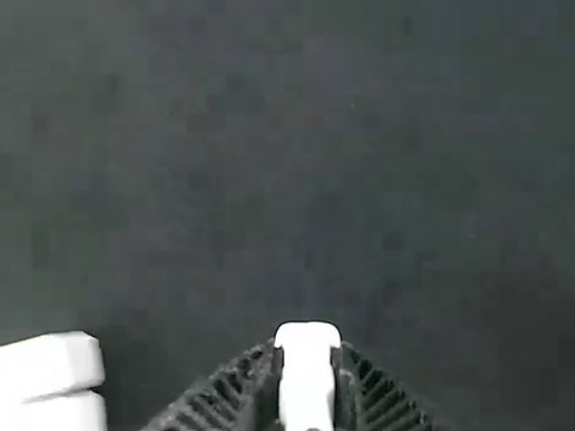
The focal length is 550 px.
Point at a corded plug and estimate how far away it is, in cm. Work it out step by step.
Pixel: (305, 399)
Edges: (278, 396), (335, 396)
Apparent span = 335 - 278 = 57 px
True span ≈ 1.2 cm
Distance = focal length · true span / apparent span = 550 · 1.2 / 57 = 11.6 cm
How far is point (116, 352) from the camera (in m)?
0.23
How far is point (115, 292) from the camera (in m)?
0.23
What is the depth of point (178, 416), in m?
0.10
